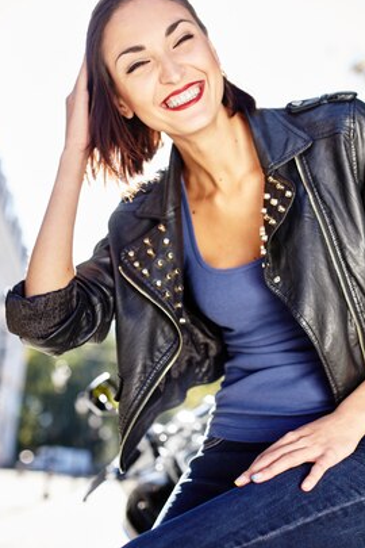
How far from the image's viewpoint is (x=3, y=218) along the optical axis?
183ft

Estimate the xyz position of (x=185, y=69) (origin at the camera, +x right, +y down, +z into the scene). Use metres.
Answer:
(0.01, -0.57, 2.37)

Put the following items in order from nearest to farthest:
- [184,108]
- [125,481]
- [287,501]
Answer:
[287,501] → [184,108] → [125,481]

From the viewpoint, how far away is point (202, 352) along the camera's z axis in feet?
8.07

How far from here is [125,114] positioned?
2617 mm

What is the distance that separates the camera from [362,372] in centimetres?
192

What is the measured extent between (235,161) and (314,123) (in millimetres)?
289

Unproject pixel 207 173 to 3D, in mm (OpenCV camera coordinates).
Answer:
(72, -289, 2447)

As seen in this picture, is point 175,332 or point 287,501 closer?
point 287,501

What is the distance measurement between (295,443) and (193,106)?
1052mm

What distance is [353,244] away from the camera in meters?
1.97

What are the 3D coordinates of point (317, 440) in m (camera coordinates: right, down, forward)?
(0.27, 0.34, 1.71)

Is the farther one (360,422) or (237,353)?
(237,353)

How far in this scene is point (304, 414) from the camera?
199cm

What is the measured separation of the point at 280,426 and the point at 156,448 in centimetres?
181

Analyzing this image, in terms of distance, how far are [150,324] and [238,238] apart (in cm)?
33

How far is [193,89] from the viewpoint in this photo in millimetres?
2373

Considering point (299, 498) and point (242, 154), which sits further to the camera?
point (242, 154)

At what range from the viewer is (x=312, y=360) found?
6.71 feet

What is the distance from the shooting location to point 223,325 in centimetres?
223

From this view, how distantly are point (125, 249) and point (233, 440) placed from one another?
0.61 metres

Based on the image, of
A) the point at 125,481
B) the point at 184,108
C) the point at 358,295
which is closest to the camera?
the point at 358,295

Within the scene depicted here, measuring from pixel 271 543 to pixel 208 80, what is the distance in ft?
4.42
